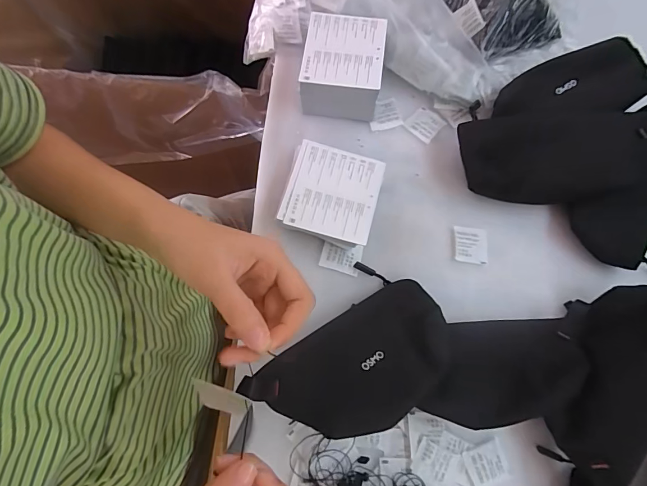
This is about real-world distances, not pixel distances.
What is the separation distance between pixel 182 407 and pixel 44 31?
988 millimetres

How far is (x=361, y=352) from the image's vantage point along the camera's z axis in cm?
34.7

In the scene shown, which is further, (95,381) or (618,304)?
(618,304)

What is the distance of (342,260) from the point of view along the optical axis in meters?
0.422

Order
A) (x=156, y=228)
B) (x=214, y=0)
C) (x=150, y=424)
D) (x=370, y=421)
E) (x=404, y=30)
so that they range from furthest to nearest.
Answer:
(x=214, y=0), (x=404, y=30), (x=150, y=424), (x=370, y=421), (x=156, y=228)

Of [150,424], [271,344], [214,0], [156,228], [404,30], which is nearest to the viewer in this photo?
[271,344]

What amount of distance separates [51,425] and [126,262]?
147mm

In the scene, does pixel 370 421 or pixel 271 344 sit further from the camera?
pixel 370 421

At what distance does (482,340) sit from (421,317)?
0.242 feet

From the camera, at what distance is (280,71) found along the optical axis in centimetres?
50.3

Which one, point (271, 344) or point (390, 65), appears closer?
point (271, 344)

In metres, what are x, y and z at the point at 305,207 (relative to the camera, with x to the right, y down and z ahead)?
(-0.020, -0.038, 0.414)

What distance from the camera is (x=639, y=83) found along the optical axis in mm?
454

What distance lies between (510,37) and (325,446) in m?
0.490

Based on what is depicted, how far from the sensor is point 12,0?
2.705 ft

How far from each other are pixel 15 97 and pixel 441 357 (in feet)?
1.293

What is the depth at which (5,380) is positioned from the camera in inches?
8.59

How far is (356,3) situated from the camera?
456 mm

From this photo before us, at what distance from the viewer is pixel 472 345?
1.283ft

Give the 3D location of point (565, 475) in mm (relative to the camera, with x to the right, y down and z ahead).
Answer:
(234, 225, 389)

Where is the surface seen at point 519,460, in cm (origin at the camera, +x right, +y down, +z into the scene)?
(19.1, 21.3, 39.0)

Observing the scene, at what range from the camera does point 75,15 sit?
2.974 ft

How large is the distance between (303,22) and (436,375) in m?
0.436
